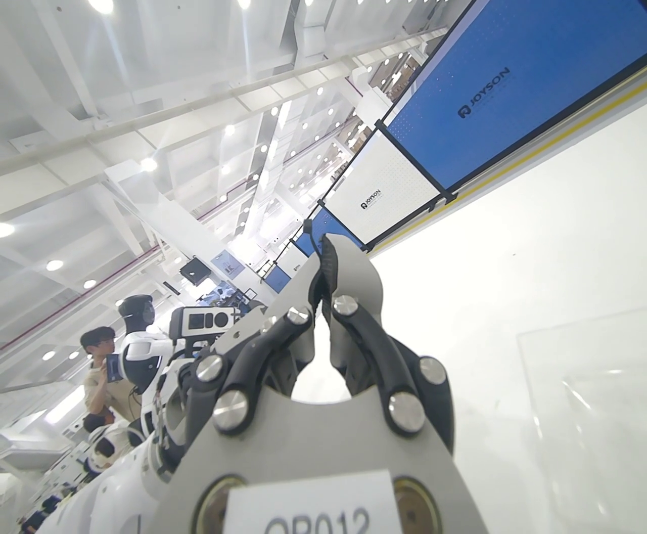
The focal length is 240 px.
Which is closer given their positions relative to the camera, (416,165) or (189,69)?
(416,165)

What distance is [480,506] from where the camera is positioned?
0.466 feet

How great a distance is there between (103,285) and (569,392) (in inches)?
368.55

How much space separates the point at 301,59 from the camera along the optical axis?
24.367ft

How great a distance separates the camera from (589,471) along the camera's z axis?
0.392 feet

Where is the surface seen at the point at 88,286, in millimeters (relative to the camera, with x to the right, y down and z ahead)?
(-7103, 902, 6621)

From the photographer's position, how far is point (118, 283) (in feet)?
22.287

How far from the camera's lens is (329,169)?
9.116 m

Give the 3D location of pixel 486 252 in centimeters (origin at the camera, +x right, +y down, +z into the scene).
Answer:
(22.1, -0.6, 31.9)

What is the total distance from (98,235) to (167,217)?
2890mm

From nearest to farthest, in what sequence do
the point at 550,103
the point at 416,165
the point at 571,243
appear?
1. the point at 571,243
2. the point at 550,103
3. the point at 416,165

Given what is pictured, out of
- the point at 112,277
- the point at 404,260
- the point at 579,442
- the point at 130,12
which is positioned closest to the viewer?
the point at 579,442

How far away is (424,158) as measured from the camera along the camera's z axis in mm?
2211

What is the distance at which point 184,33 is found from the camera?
16.417 feet

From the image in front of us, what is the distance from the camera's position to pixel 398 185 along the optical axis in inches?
98.34

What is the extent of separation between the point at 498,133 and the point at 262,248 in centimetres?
810.8

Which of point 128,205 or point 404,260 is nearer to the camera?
point 404,260

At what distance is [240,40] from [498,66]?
7.079 metres

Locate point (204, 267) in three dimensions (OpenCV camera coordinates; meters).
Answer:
(-2.584, 0.224, 4.751)

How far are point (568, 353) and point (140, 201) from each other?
6708 mm

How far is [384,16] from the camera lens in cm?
823.8

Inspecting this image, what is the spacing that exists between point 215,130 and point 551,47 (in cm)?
678.7

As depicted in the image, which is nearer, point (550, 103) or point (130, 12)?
point (550, 103)
